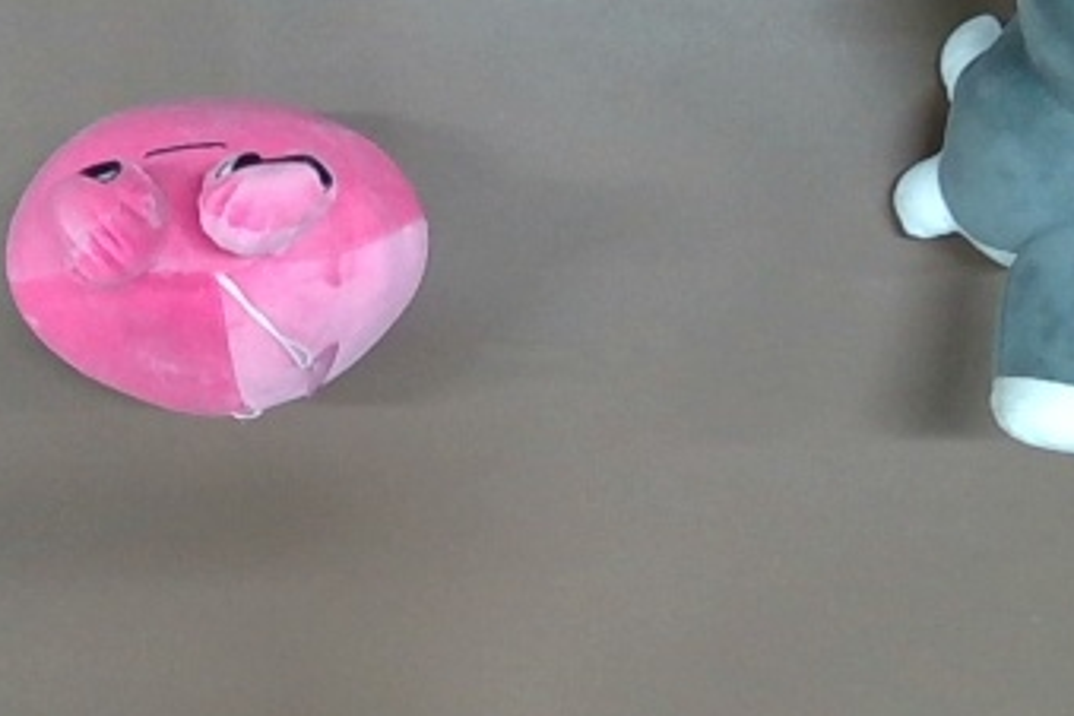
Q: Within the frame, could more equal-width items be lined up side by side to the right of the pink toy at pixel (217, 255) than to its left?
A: yes
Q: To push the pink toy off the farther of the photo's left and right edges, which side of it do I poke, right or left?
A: left
